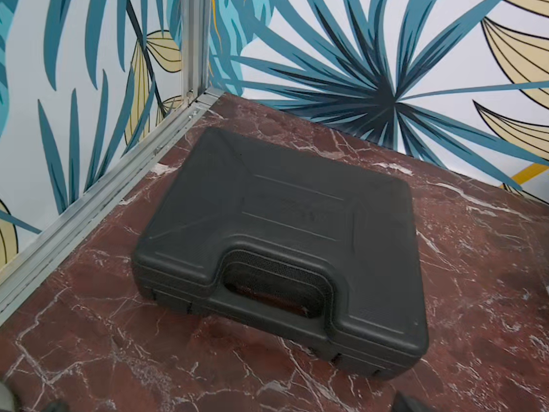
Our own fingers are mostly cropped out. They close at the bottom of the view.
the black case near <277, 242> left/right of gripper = Right.
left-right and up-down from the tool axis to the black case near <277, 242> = 0.037 m to the right, then 0.047 m down.
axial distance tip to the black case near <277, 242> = 0.173 m.
